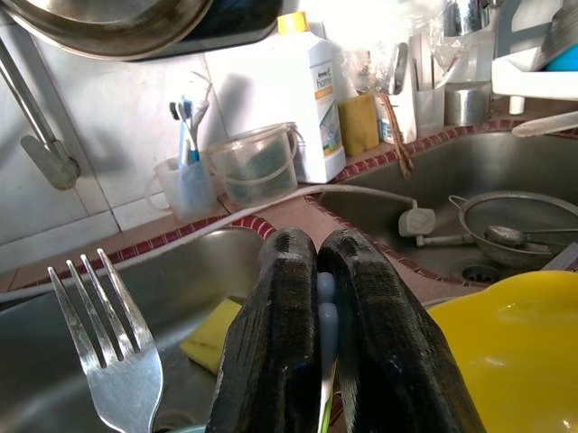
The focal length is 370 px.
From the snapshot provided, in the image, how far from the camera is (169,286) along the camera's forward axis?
491mm

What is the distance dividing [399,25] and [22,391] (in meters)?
0.693

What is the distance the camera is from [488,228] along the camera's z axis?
57.7 centimetres

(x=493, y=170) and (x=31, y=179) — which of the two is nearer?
(x=31, y=179)

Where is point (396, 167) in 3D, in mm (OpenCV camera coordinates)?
(175, -78, 605)

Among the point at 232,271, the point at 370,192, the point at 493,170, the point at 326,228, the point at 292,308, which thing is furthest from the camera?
the point at 493,170

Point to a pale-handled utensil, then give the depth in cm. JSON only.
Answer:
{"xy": [328, 332], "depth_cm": 7.4}

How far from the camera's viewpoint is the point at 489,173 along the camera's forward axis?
0.654m

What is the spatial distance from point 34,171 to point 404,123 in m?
0.548

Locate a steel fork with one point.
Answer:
(112, 354)

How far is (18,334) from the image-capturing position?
0.426 m

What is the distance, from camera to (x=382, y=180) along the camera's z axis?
597 millimetres

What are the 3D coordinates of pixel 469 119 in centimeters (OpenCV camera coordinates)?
(32.2, -17.2, 65.7)

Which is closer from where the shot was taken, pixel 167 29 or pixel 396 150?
pixel 167 29

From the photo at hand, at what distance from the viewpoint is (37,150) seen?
0.394 metres

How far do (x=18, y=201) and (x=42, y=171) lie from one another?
10.0 cm

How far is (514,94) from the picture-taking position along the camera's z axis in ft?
2.024

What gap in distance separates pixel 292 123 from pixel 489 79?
0.398 m

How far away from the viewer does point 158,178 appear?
0.492 meters
